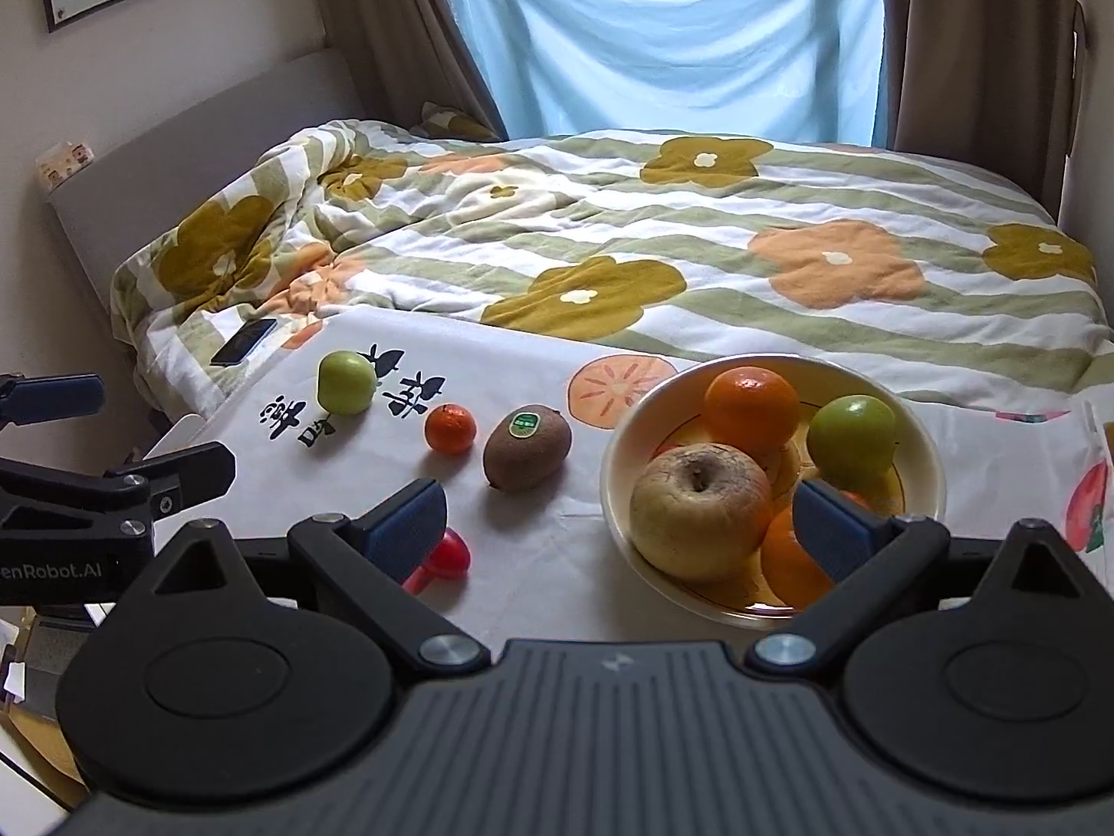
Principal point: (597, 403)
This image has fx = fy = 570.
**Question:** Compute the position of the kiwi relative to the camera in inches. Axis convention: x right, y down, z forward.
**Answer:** -2.1, 2.4, 13.7

